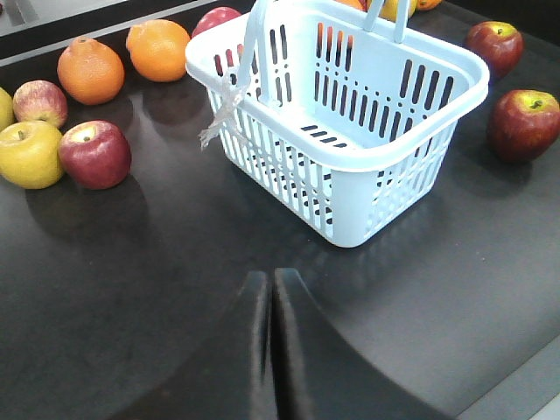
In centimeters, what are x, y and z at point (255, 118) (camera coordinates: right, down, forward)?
(-1.3, -6.7, 38.7)

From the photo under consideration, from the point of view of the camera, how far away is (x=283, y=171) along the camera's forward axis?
430mm

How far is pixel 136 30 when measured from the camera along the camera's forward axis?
656mm

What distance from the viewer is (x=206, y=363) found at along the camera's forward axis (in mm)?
72

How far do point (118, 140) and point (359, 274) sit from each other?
0.317 meters

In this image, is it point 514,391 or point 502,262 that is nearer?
point 514,391

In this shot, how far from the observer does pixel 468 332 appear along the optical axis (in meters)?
0.377

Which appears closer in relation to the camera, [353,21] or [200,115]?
[353,21]

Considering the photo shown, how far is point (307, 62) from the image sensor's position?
22.30 inches

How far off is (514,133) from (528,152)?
0.098 ft

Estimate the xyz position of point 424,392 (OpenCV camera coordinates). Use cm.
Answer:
(12.4, 16.0, 34.8)

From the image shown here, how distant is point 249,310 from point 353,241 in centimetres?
35.2

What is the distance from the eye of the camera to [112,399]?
363 millimetres

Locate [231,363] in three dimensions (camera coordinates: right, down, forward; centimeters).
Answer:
(-0.6, 2.8, 7.2)

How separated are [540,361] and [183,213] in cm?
36.6

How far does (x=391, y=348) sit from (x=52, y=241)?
377 millimetres

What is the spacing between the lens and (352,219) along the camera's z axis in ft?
1.310

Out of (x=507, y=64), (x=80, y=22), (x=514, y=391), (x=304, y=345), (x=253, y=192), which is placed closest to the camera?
(x=304, y=345)

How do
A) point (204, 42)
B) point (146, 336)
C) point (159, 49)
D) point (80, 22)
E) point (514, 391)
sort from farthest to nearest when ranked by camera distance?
point (80, 22) → point (159, 49) → point (204, 42) → point (146, 336) → point (514, 391)

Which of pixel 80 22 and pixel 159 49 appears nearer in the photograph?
pixel 159 49

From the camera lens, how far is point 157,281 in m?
0.440

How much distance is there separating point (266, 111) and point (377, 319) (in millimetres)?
211

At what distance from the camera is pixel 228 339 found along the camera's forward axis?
0.080 metres
